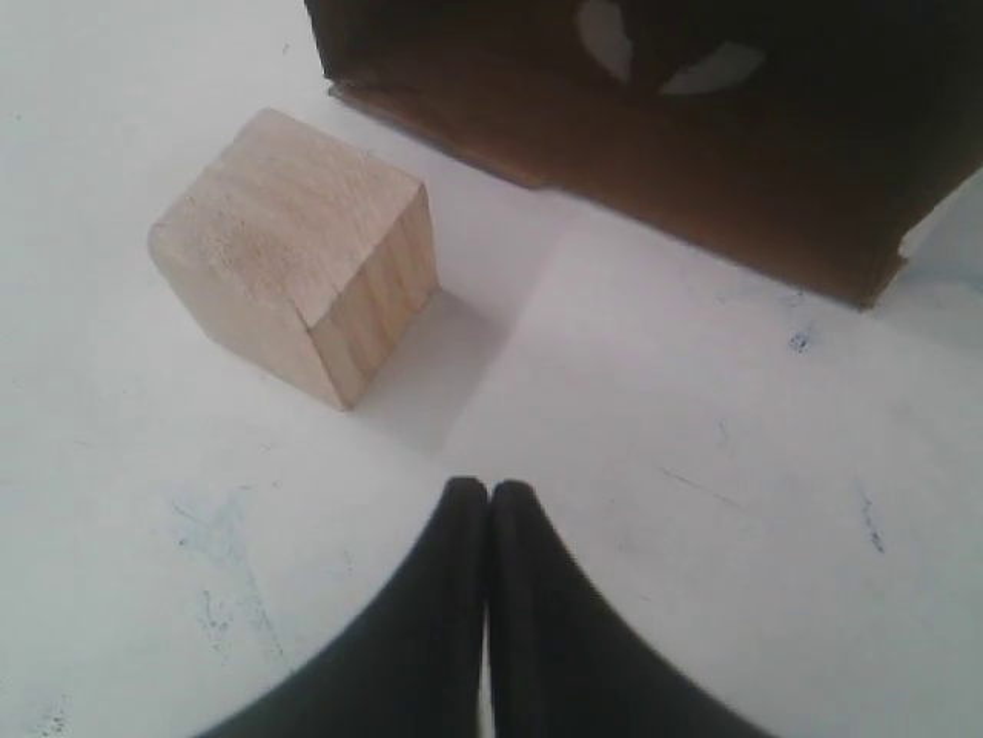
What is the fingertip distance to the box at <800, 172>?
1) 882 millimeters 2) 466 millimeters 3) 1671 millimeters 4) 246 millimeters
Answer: 4) 246 millimeters
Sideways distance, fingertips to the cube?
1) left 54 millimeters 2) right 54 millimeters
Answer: 1) left 54 millimeters
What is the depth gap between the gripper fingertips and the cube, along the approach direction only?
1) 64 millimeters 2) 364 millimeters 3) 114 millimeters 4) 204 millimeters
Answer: 3) 114 millimeters
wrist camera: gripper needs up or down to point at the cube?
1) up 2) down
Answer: 1) up
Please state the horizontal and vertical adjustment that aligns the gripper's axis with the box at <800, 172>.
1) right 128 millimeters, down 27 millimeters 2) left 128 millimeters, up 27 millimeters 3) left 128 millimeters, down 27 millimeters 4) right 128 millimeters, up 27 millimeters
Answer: 4) right 128 millimeters, up 27 millimeters
